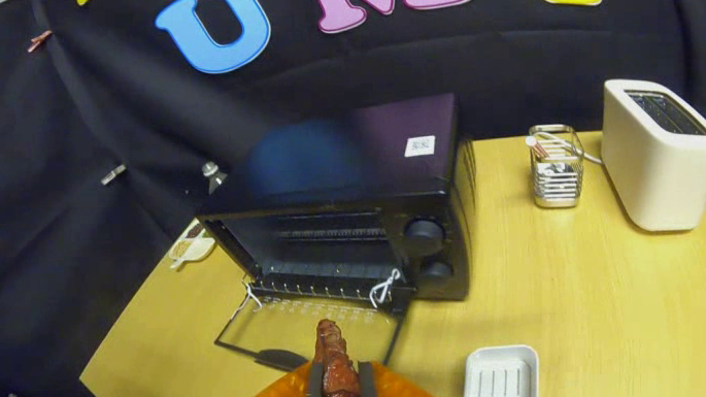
**Question:** Which one's further back, the spot at 140,122 or the black toaster oven at 348,200?
**Answer:** spot at 140,122

**Question:** farther from camera: the spot at 452,26 or the spot at 540,324?
**Answer:** spot at 452,26

**Question:** Next: the spot at 212,363 or the spot at 574,297, which is closer to the camera?
**Answer:** spot at 574,297

**Question:** Estimate the distance that separates the spot at 452,26 and the black toaster oven at 348,200. In centimeters, please. No need to be exact. Number only.
**Answer:** 57

